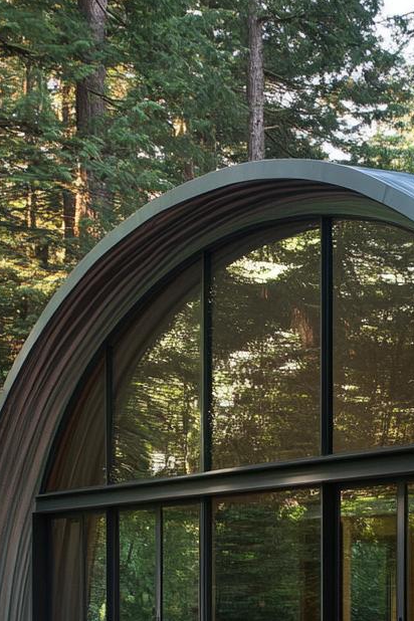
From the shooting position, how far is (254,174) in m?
11.8

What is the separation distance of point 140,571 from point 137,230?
3.21m

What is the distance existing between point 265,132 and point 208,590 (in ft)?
47.8

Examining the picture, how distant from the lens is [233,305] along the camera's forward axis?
13.1 meters

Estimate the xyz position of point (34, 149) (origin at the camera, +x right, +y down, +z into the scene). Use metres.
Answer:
(-2.42, -2.26, 21.09)

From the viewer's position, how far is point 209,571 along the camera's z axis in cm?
1274

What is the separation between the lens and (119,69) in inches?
1168

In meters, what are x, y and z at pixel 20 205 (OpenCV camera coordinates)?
(-3.43, -1.92, 27.48)

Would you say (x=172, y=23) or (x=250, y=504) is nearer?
(x=250, y=504)

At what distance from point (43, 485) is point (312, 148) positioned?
12363 millimetres

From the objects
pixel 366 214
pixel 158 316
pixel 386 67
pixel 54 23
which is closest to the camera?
pixel 366 214

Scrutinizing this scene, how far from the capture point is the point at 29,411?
1526 cm

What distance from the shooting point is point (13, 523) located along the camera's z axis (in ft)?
50.8

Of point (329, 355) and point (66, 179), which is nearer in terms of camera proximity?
point (329, 355)

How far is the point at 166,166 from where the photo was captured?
962 inches

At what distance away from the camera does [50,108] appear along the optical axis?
2111cm

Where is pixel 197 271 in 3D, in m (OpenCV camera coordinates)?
(-0.09, -0.36, 13.76)

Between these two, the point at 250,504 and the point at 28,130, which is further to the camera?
the point at 28,130

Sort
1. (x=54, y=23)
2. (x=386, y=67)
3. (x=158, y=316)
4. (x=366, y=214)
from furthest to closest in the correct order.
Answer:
(x=386, y=67) > (x=54, y=23) > (x=158, y=316) > (x=366, y=214)

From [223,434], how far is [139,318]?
2.09 meters

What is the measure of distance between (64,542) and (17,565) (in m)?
0.59

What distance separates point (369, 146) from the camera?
26412 millimetres

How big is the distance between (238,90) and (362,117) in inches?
123
